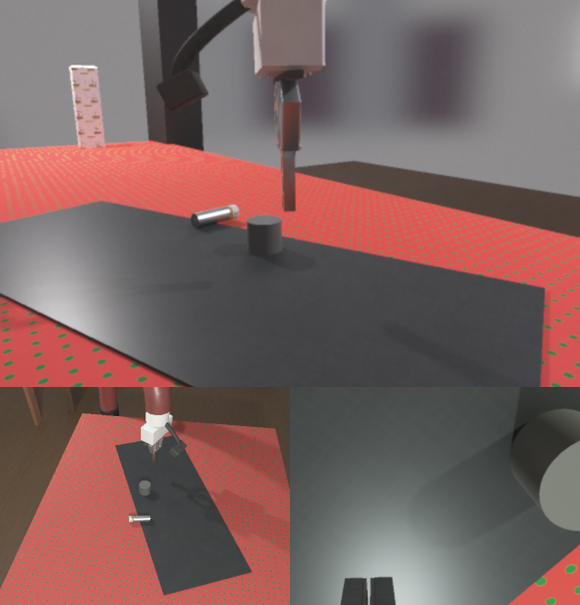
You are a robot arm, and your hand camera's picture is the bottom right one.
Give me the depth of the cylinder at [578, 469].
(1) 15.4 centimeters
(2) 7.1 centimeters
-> (1) 15.4 centimeters
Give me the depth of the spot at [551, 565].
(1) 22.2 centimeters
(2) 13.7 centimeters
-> (1) 22.2 centimeters
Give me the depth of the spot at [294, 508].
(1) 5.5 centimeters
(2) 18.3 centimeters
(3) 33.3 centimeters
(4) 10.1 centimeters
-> (2) 18.3 centimeters
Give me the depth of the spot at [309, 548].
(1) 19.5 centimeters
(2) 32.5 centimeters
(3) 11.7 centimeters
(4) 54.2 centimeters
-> (1) 19.5 centimeters
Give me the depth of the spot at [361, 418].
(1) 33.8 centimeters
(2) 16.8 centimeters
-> (2) 16.8 centimeters
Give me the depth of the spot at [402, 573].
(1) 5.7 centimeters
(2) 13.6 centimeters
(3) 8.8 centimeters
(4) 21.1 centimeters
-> (4) 21.1 centimeters
